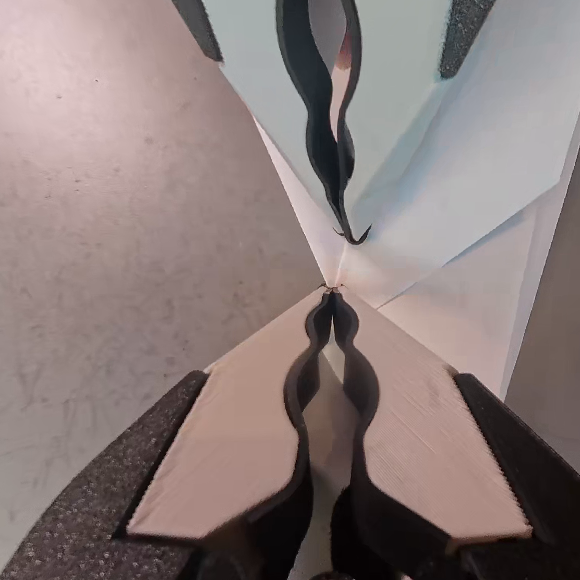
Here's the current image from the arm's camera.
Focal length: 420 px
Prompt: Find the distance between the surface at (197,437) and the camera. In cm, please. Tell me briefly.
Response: About 8.0 cm from the camera.

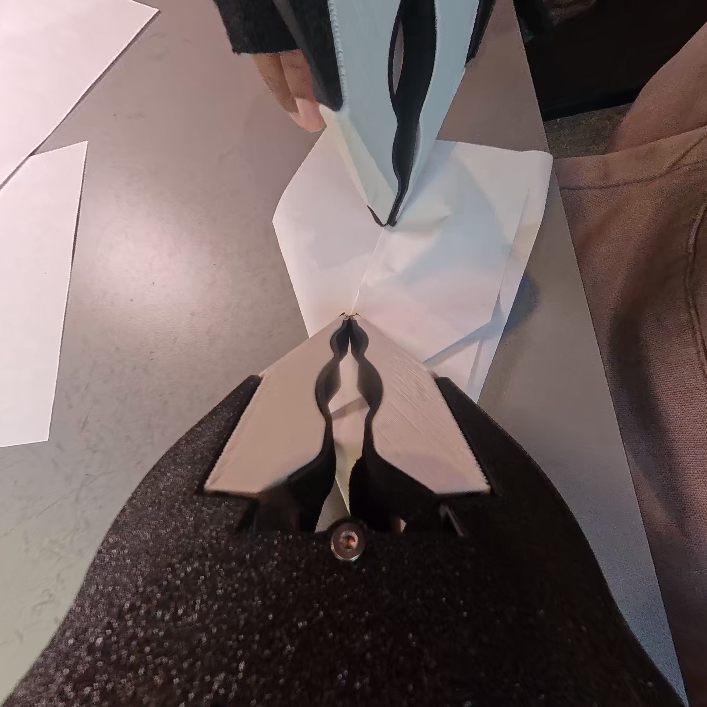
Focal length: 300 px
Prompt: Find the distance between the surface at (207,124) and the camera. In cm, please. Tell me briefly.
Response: About 20.5 cm from the camera.

